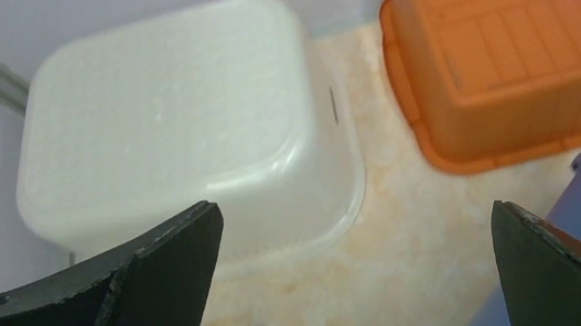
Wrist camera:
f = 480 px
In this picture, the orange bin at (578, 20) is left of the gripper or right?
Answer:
right
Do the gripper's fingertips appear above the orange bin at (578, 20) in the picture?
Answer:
no
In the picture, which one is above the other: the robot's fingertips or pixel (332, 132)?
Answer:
pixel (332, 132)
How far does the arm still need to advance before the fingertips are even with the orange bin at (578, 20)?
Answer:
about 12.7 in
